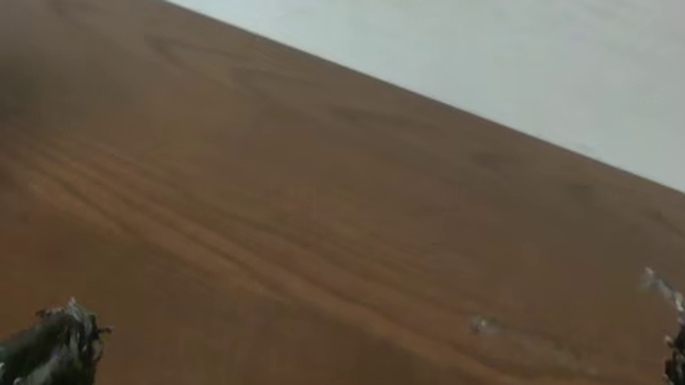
### What's the range from the camera to the spot at (651, 8)?
(1) 414 cm
(2) 206 cm
(3) 103 cm
(4) 51 cm
4

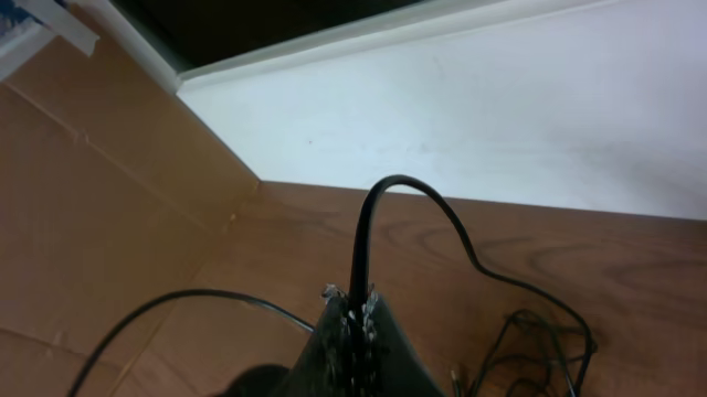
### What's the range from the camera to the spot at (299, 24)?
(1) 31 cm
(2) 275 cm
(3) 65 cm
(4) 133 cm
3

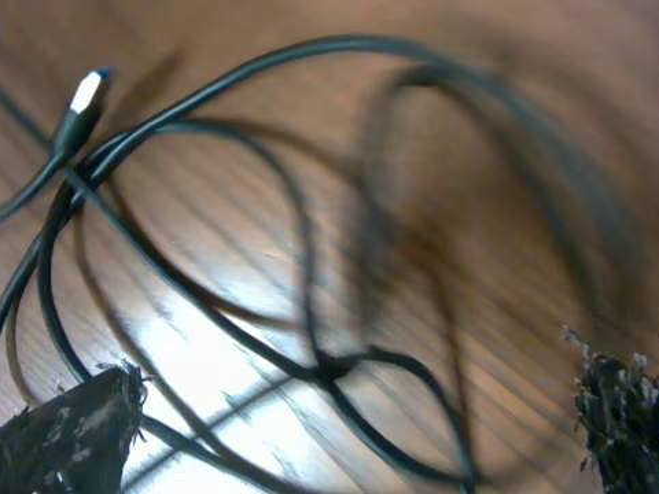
### What's the range from the camera to the spot at (637, 283)?
(1) 26 cm
(2) 45 cm
(3) 15 cm
3

